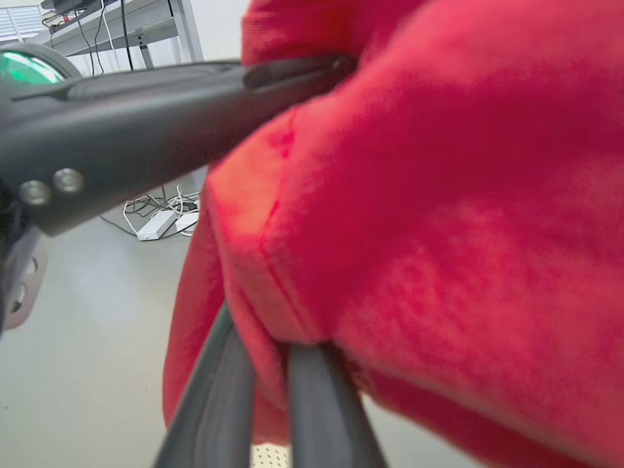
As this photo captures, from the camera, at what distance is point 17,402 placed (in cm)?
62.9

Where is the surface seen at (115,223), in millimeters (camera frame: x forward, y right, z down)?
(1358, -894, -49)

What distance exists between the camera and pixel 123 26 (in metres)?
0.927

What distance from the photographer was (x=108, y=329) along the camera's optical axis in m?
0.805

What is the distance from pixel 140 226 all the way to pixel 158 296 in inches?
20.89

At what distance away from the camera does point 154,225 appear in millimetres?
1251

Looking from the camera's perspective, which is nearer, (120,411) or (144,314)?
(120,411)

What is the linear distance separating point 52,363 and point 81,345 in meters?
0.074

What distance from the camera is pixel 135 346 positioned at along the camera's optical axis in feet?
2.463

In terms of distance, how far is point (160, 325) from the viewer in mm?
804

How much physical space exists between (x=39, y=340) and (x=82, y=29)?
983mm

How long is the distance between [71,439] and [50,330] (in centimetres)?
40.5

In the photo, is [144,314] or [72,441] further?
[144,314]

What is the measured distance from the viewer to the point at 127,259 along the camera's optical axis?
43.28 inches

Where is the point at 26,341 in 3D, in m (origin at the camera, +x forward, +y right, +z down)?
(0.791, -0.799, 0.304)

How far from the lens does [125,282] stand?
986mm
